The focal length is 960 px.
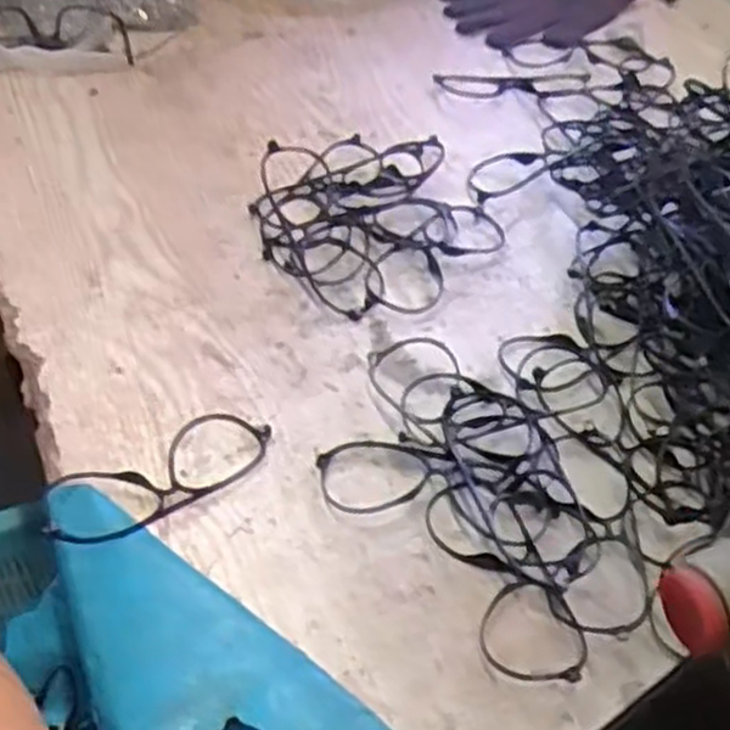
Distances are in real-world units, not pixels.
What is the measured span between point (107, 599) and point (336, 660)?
5.00 inches

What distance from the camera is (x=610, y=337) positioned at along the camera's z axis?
0.701 meters

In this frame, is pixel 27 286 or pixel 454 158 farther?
pixel 454 158

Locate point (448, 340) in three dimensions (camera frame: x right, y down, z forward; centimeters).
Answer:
(6.0, -1.8, 68.9)

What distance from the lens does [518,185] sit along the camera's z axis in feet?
2.695

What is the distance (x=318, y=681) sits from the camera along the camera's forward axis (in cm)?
47.9

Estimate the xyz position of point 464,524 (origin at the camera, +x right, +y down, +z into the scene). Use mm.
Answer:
(60, 97, 576)

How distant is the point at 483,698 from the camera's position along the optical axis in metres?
0.503

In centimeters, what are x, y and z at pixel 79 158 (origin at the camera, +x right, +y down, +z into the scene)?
(-24.0, -17.3, 81.0)

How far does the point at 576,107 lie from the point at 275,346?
42.5 centimetres

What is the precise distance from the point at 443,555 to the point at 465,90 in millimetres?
542

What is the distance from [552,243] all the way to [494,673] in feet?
1.271

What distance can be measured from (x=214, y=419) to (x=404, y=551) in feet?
0.505

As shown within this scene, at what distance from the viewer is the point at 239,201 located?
0.787m

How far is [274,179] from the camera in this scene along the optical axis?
79.8cm

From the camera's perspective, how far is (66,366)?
0.646 meters

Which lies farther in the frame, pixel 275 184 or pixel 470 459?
pixel 275 184

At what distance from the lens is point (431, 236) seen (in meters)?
0.758

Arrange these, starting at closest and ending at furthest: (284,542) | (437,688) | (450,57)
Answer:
1. (437,688)
2. (284,542)
3. (450,57)

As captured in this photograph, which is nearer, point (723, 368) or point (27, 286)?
point (723, 368)

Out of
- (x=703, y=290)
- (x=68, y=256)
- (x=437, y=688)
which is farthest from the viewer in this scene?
(x=68, y=256)

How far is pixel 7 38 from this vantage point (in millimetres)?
869

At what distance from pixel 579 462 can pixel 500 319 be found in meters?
0.143
